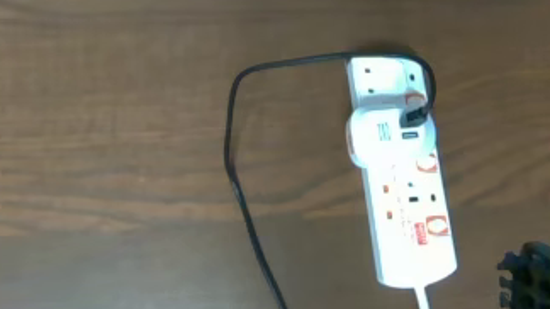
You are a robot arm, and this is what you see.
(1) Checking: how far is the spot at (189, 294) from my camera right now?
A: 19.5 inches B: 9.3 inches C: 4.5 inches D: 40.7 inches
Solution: A: 19.5 inches
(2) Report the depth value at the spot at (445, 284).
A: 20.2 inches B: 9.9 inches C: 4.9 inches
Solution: A: 20.2 inches
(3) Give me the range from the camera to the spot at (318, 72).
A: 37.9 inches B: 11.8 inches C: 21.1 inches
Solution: C: 21.1 inches
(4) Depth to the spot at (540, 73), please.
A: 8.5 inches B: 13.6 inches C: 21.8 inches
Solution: C: 21.8 inches
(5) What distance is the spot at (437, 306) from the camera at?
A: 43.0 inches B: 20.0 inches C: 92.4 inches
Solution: B: 20.0 inches
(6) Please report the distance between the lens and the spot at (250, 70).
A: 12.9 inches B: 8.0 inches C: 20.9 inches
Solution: C: 20.9 inches
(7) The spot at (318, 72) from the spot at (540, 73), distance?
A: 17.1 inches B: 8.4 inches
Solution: B: 8.4 inches
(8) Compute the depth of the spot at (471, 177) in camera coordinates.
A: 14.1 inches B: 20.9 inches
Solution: B: 20.9 inches
